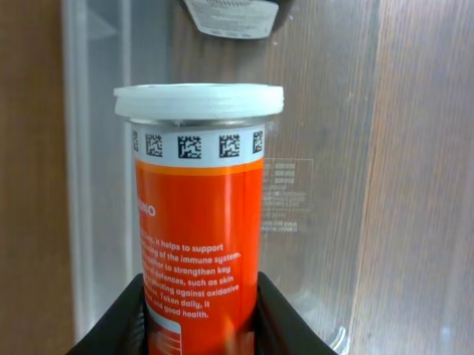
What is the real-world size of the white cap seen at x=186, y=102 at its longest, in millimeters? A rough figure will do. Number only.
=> 34
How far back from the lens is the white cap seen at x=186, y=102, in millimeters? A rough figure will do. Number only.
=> 62
